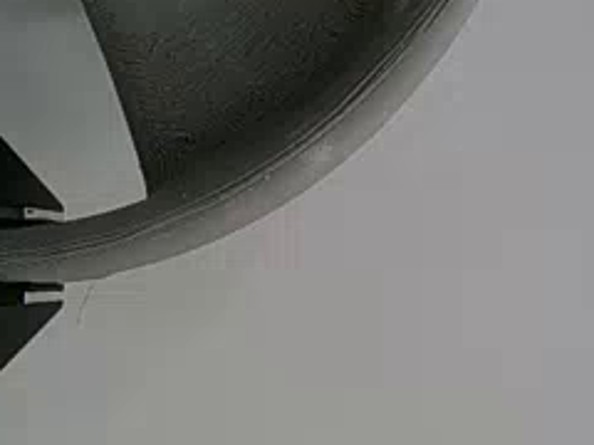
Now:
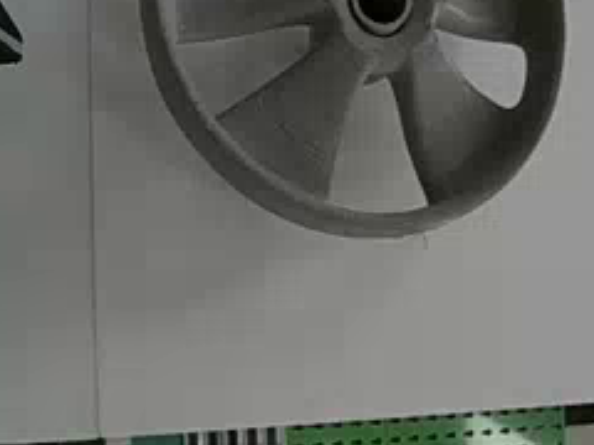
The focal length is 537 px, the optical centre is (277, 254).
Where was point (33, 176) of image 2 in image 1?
out of view
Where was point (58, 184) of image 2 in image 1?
out of view
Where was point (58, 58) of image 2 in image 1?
out of view
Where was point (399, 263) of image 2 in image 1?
[174, 310]
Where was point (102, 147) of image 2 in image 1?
out of view
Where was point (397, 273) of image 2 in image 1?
[166, 326]
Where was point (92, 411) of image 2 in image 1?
out of view
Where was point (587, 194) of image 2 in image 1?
[551, 248]
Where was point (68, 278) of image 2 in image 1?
out of view
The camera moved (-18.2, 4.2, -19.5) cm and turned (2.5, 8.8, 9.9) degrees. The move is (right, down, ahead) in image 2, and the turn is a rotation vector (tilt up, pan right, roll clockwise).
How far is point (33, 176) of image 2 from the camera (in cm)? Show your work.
Match in image 1: out of view, so can't triangulate
Depth ≈ 40.5 cm
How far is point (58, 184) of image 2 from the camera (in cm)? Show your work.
Match in image 1: out of view, so can't triangulate
Depth ≈ 40.7 cm
